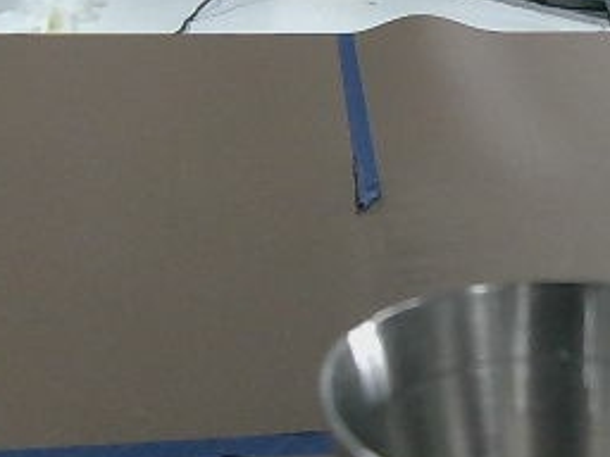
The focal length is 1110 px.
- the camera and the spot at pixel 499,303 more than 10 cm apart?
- yep
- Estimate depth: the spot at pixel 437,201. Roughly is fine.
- approx. 47 cm
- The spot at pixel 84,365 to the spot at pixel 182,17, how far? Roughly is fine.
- approx. 78 cm
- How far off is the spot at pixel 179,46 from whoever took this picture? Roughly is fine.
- approx. 67 cm
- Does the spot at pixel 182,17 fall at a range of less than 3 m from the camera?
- yep
